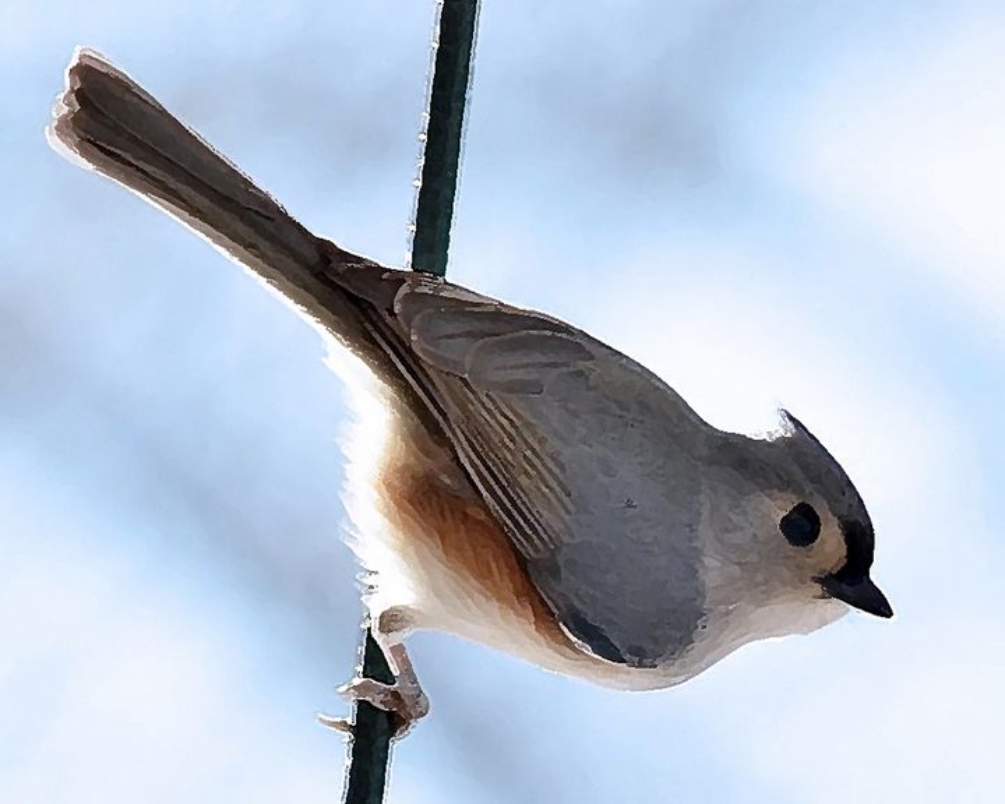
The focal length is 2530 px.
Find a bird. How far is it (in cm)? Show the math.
Location: (514, 454)
Opposite edges: (53, 126), (779, 635)
Apparent span = sqrt((779 - 53)**2 + (635 - 126)**2) = 887 px
Physical span ~ 13.3 cm
Depth = focal length * physical span / apparent span = 2530 * 13.3 / 887 = 37.9 cm
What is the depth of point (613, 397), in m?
0.384
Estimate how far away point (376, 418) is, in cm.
38.3
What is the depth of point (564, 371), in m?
0.380
